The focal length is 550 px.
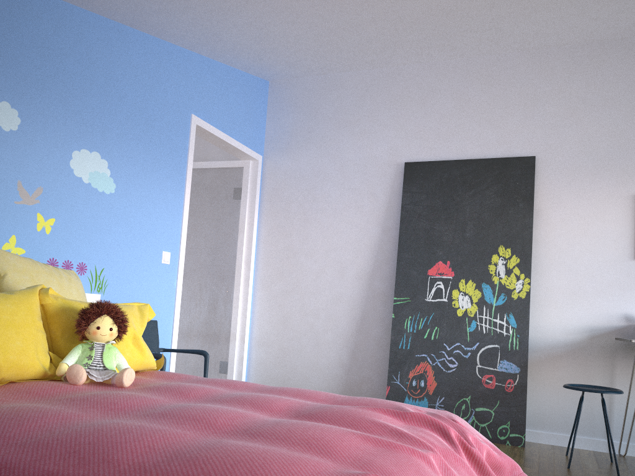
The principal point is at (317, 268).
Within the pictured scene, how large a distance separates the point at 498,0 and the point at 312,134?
2.01 metres

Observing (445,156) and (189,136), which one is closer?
(189,136)

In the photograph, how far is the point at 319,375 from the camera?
4.44 metres

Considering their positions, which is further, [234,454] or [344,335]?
[344,335]

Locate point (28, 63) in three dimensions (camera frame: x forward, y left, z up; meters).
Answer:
(2.67, 1.41, 1.00)

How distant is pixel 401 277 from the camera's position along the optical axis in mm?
4135

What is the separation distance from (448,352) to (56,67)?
300cm

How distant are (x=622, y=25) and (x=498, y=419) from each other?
2.67 m

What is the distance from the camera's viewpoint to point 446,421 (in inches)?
75.0

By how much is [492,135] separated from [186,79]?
2.26 m

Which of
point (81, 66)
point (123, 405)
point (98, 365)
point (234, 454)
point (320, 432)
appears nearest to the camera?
point (234, 454)

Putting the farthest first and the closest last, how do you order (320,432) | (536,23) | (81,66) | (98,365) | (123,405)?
(536,23) → (81,66) → (98,365) → (123,405) → (320,432)

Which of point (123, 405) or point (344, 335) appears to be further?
point (344, 335)

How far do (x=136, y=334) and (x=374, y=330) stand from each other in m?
2.31

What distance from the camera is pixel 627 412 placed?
3585mm

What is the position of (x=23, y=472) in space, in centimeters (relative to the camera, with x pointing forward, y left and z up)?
(111, 59, -41)

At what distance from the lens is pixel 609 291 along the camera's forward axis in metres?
3.70

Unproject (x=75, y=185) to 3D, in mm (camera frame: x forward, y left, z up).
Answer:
(2957, 1304, 445)

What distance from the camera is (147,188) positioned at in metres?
3.49

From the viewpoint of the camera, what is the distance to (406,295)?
4.09 metres

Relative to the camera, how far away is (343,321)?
4.41m

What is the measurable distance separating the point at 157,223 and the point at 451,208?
211cm

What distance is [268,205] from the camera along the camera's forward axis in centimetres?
479
